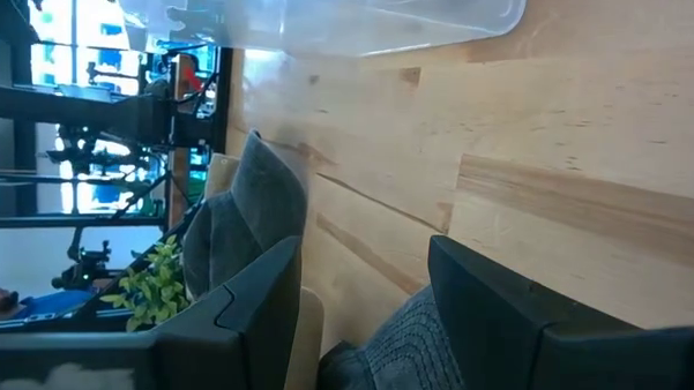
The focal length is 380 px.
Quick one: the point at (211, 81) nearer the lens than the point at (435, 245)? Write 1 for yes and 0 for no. 0
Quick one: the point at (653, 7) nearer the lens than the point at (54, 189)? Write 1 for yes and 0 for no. 1
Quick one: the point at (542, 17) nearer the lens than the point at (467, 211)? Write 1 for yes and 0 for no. 1
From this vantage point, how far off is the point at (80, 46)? Around 337.0 cm.
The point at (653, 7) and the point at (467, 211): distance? Around 10.2 cm.
